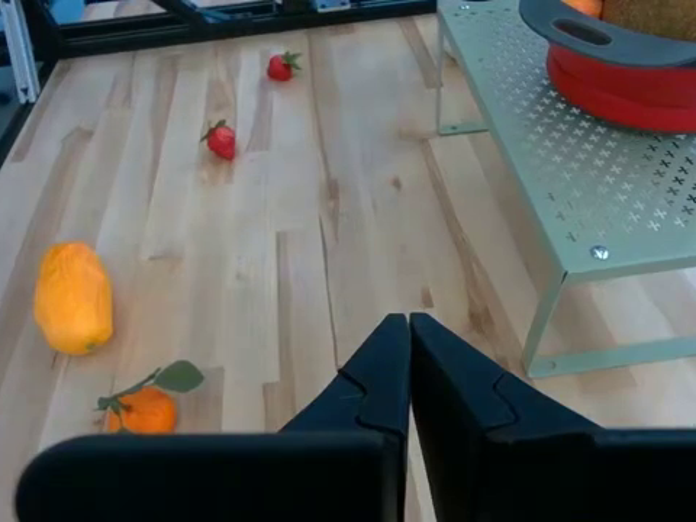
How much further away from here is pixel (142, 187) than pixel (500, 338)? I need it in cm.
14.9
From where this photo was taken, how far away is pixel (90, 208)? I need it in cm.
50.6
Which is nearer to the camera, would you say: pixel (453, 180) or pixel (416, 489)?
pixel (416, 489)
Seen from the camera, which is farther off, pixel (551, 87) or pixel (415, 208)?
pixel (415, 208)
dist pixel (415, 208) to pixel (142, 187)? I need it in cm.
29.4
